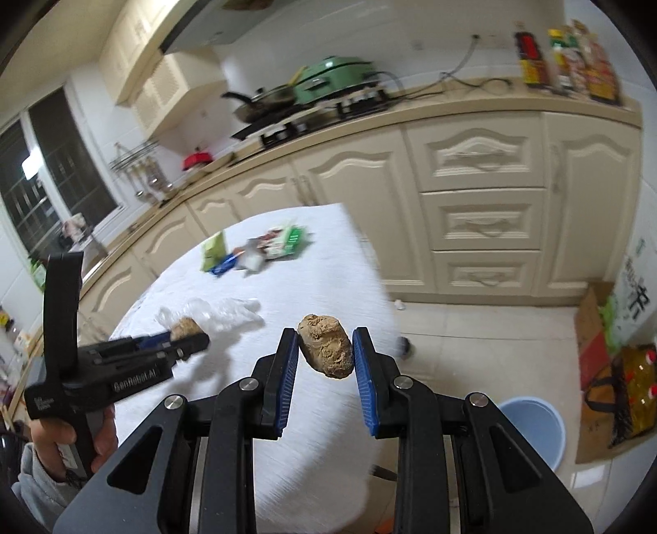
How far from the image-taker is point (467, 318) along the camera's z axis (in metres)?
0.85

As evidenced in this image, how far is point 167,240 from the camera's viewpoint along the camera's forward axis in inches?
43.94

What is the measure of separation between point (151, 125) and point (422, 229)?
175.9cm

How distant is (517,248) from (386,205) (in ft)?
1.48

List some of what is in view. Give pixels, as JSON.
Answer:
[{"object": "cardboard box", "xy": [591, 336]}, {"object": "blue bucket", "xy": [530, 428]}]

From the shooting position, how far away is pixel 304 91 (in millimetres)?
669

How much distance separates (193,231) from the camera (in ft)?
4.07

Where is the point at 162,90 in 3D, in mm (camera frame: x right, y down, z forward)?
(-947, -1061, 987)

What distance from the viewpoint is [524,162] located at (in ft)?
1.47

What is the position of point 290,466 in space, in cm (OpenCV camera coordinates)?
(-2.0, 12.1, 12.1)

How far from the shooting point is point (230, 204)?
1.05 m

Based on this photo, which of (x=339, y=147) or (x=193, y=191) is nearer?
(x=339, y=147)

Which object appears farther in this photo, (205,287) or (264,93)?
(264,93)

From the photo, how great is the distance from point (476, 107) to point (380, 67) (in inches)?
26.29

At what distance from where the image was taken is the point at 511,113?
38.4 cm

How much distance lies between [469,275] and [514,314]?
0.27 metres

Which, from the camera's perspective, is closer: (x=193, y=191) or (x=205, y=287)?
(x=205, y=287)

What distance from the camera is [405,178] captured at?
656 millimetres
